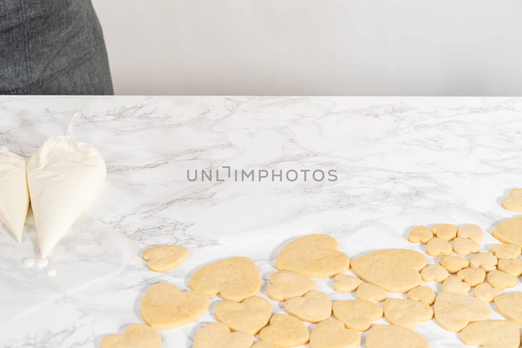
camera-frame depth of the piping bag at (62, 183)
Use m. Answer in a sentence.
The camera depth at the piping bag at (62, 183) is 0.944 metres.

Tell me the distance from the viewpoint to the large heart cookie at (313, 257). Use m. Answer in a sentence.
The distance between the camera and the large heart cookie at (313, 257) comes out to 0.874 metres.

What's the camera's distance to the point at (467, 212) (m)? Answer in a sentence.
The point at (467, 212) has a depth from the camera of 0.955 metres.

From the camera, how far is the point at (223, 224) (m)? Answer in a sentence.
The point at (223, 224) sits 0.939 metres from the camera.

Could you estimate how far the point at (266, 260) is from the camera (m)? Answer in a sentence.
The distance from the camera to the point at (266, 260) is 0.884 metres.

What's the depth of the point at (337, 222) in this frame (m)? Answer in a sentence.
The estimated depth of the point at (337, 222) from the camera is 0.940 metres.

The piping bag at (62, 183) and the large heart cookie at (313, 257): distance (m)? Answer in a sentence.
Between the piping bag at (62, 183) and the large heart cookie at (313, 257), the distance is 0.333 metres.

